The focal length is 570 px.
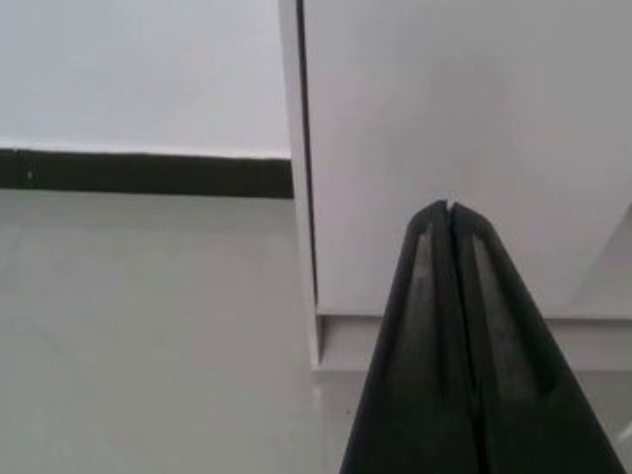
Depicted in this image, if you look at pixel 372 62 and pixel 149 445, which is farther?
pixel 149 445

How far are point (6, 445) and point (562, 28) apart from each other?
0.675m

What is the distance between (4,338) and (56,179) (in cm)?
22.7

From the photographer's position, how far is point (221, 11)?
0.651m

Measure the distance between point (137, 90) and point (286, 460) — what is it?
1.559 ft

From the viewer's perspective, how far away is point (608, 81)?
351mm

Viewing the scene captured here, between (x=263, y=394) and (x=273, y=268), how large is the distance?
0.569ft

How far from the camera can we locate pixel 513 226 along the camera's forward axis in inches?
18.32

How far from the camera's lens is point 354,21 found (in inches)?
13.20

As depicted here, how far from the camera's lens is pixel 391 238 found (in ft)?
1.583

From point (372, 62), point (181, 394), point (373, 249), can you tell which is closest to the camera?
point (372, 62)

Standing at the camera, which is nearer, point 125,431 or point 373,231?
point 373,231

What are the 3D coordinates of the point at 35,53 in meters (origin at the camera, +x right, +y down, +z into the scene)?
(-0.319, -0.212, 0.712)

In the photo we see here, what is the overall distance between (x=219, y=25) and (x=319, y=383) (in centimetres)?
42.8

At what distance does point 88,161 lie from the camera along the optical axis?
2.680ft

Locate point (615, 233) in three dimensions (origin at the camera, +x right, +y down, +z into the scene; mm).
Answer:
(351, -5, 627)

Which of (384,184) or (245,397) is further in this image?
(245,397)

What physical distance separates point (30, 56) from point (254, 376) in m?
0.455

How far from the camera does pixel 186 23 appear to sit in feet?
2.188

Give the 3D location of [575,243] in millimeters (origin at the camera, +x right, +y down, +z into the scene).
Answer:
(231, 6, 482)

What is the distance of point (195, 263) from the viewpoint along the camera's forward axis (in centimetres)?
78.7

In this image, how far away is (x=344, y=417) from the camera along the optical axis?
25.82 inches

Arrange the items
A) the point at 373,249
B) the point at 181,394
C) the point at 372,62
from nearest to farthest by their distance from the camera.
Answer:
the point at 372,62 → the point at 373,249 → the point at 181,394
